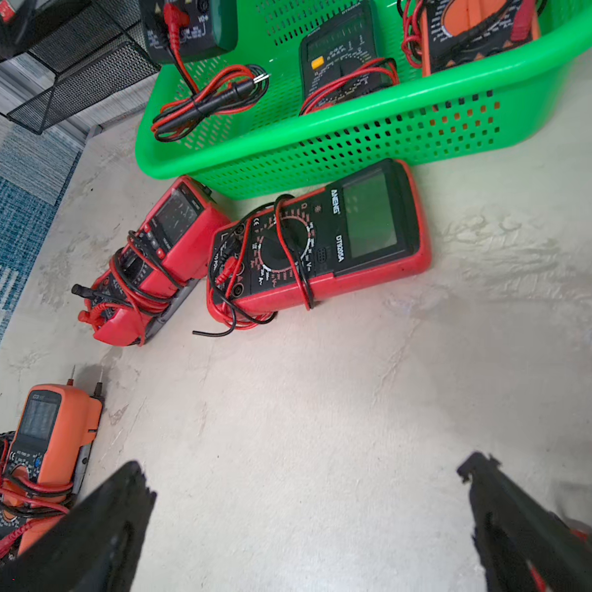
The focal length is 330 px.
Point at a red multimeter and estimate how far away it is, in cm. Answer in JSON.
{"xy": [132, 299], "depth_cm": 32.4}
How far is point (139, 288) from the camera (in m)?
0.326
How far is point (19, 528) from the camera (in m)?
0.299
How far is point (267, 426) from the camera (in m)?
0.265
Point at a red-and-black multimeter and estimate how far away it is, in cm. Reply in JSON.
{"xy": [356, 237], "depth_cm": 24.4}
